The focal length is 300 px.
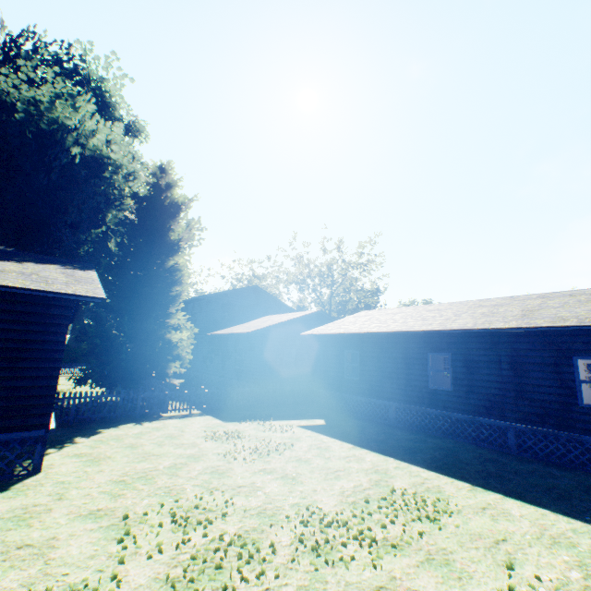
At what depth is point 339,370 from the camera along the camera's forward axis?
17.7 metres

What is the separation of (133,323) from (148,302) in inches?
83.5

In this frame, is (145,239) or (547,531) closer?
(547,531)

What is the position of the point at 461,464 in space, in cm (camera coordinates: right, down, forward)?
(530, 542, 945)

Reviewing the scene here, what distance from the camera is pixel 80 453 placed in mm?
8969

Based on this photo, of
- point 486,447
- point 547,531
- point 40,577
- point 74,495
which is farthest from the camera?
point 486,447

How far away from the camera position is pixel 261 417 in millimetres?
14898

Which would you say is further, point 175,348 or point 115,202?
point 115,202

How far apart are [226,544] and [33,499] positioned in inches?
178

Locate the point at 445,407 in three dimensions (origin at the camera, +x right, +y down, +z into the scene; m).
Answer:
(6.49, 4.85, 12.78)

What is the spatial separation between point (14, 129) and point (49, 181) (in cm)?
297

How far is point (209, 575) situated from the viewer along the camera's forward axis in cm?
436

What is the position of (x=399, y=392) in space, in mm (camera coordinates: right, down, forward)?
(5103, 4786, 14516)

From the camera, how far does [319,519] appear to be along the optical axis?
19.6 feet

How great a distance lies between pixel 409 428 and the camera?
13.9 metres

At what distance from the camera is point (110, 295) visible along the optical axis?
1728 centimetres

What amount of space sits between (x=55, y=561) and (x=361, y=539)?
4937 mm

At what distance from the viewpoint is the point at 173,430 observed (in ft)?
39.1

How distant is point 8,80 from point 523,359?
1118 inches

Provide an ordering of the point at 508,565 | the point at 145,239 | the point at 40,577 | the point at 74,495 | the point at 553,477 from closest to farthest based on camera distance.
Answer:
1. the point at 40,577
2. the point at 508,565
3. the point at 74,495
4. the point at 553,477
5. the point at 145,239

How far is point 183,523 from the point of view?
565cm

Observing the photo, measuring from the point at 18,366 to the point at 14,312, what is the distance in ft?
4.46

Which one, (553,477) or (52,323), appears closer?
(52,323)
